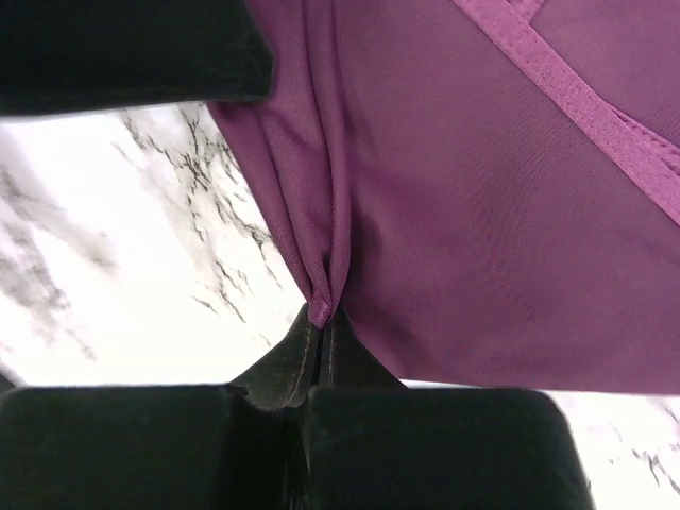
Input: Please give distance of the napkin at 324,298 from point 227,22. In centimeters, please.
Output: Straight line: 8.0 cm.
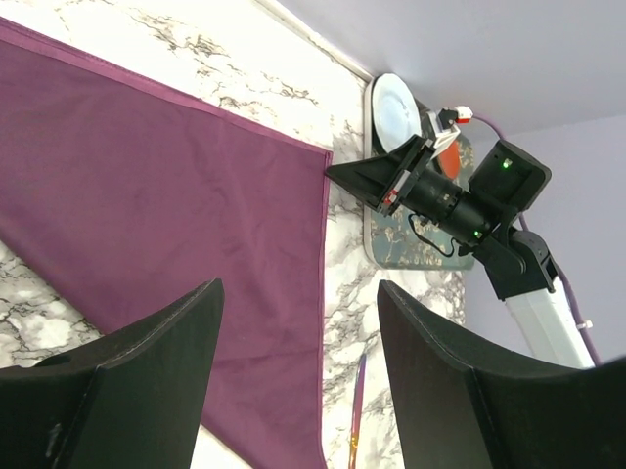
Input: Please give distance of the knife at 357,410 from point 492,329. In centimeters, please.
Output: Straight line: 46.2 cm.
